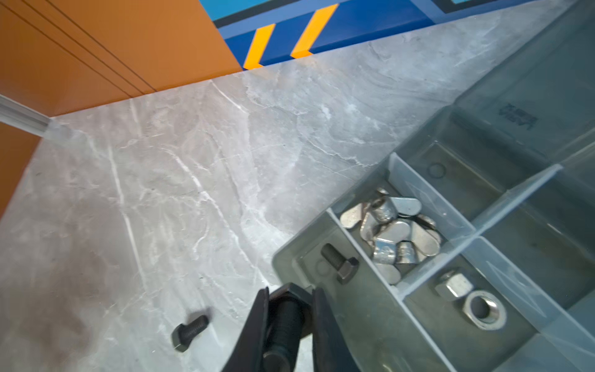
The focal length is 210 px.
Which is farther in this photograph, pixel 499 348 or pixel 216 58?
pixel 216 58

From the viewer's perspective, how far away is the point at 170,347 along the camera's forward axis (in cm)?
23.7

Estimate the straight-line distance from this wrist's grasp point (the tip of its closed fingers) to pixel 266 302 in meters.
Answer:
0.017

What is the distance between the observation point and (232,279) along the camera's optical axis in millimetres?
238

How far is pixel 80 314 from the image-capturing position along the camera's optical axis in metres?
0.298

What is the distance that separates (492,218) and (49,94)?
76.9 cm

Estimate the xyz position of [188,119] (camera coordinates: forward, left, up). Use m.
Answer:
(0.356, 0.174, 0.097)

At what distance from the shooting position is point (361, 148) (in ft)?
0.772

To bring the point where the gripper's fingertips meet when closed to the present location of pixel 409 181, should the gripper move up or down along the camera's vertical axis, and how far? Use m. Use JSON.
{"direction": "up", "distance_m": 0.050}

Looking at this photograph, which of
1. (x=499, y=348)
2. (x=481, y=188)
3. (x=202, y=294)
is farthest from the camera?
(x=202, y=294)

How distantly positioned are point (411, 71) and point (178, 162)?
0.343 m

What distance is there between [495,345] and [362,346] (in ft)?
0.305

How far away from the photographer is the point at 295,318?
0.242 feet

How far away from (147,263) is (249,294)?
16.4 cm

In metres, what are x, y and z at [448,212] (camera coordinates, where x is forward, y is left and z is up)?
(0.145, -0.110, -0.021)

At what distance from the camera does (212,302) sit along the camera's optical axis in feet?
0.779

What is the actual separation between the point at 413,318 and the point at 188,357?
234 millimetres

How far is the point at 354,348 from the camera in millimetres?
175

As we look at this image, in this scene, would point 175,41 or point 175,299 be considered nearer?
point 175,299

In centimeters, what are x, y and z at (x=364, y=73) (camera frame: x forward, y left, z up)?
(26.6, -9.4, 12.7)

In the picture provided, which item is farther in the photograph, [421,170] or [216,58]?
[216,58]

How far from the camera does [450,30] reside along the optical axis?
0.802ft

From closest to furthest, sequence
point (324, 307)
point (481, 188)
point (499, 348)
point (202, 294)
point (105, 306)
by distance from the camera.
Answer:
1. point (324, 307)
2. point (499, 348)
3. point (481, 188)
4. point (202, 294)
5. point (105, 306)

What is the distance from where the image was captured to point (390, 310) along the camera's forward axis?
176mm

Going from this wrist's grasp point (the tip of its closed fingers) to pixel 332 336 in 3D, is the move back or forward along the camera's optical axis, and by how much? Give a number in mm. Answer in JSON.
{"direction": "back", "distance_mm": 32}

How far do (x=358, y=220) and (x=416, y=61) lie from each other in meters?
0.194

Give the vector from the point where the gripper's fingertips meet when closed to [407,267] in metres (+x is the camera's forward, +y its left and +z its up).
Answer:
(0.081, -0.099, -0.018)
